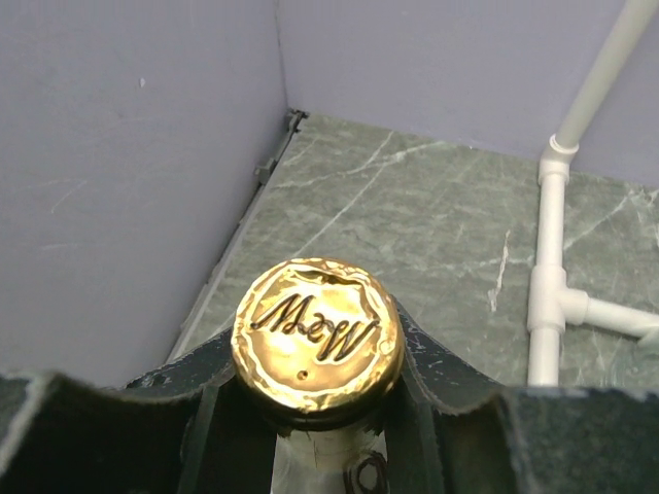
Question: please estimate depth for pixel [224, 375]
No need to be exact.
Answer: 0.08m.

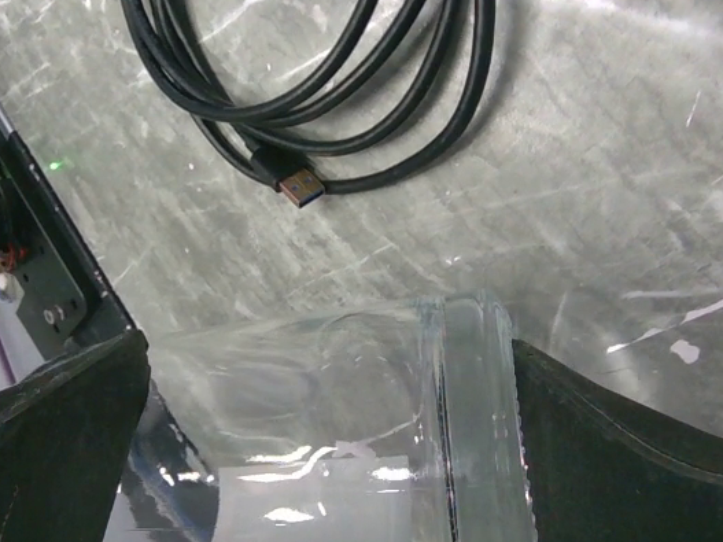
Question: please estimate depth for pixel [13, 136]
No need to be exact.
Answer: 0.36m.

